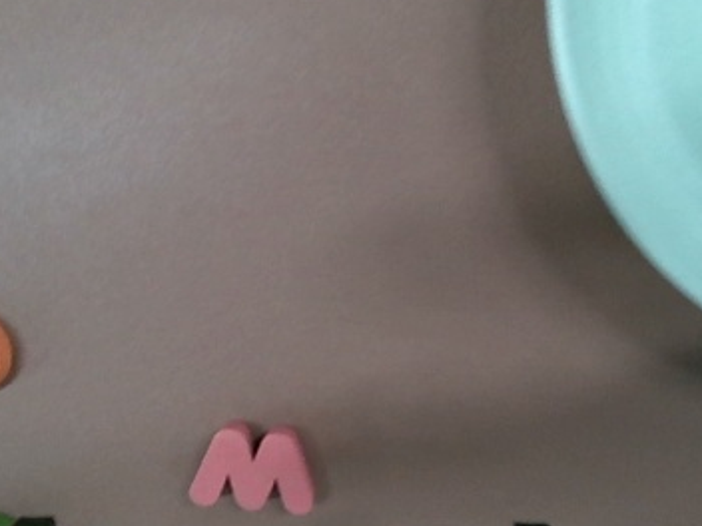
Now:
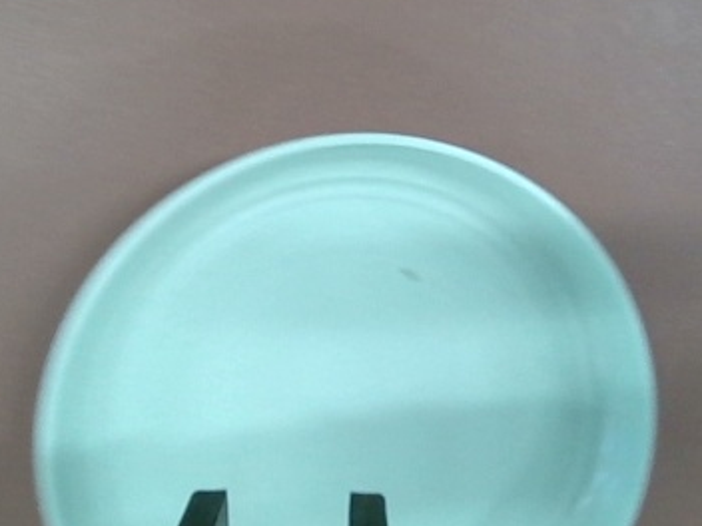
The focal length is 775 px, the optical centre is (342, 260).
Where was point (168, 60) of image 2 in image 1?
out of view
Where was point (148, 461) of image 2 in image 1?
[672, 110]
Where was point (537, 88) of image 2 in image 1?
out of view
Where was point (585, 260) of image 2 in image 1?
out of view
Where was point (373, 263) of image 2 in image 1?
out of view
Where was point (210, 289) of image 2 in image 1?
out of view
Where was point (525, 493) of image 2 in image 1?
out of view
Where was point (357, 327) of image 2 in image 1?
out of view
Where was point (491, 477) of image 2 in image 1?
out of view
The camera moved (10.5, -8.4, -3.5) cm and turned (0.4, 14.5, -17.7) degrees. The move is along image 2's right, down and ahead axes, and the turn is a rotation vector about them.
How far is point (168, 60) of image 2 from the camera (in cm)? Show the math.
Match in image 1: out of view, so can't triangulate
Depth ≈ 24.4 cm
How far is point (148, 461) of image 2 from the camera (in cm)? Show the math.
Match in image 1: (672, 110)
Lens distortion: small
With the camera's turn undone = (672, 110) rotated by (-0.4, -14.5, 17.7) degrees = (487, 197)
Shift in x = 487 - 148 = 339 px
Pixels from centre = 487 - 342 = 145 px
Depth = (focal length * move right - pixels from centre * move ahead) / shift = (775 * 10.5 - 145 * (-3.5)) / 339 = (8137.5 - (-507.5)) / 339 = 8645 / 339 = 25.5 cm
